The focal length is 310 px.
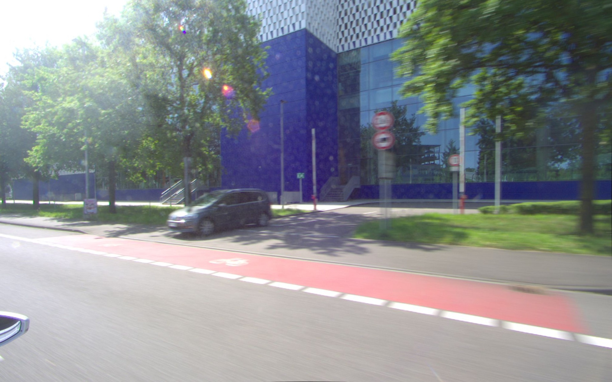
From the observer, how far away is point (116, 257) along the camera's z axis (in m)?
8.18

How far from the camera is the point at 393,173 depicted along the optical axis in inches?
427

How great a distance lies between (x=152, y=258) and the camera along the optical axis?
7844mm

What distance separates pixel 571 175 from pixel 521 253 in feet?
84.4

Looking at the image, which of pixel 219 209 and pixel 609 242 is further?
pixel 219 209

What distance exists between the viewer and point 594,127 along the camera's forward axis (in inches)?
383

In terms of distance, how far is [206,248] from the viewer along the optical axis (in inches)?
380

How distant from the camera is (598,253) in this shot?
6.93 metres

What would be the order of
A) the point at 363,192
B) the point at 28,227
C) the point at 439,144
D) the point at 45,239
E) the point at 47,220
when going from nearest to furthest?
the point at 45,239
the point at 28,227
the point at 47,220
the point at 439,144
the point at 363,192

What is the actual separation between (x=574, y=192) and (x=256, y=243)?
28.9 meters

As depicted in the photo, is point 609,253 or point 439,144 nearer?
point 609,253

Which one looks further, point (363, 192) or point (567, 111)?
point (363, 192)

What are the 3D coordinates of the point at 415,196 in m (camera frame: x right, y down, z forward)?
(11.43, -0.02, 32.92)

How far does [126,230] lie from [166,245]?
16.7ft

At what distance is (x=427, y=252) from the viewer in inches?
307

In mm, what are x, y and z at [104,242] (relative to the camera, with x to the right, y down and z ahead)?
(-6964, 1507, 10784)

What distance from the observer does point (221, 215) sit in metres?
12.0

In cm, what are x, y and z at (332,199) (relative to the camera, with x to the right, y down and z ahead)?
(280, 29, 3370)

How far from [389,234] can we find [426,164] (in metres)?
25.4

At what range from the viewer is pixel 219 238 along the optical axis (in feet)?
36.0

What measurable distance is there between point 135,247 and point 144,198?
42.1m

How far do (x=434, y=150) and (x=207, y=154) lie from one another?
2208 cm

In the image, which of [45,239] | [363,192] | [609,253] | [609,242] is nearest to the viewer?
[609,253]
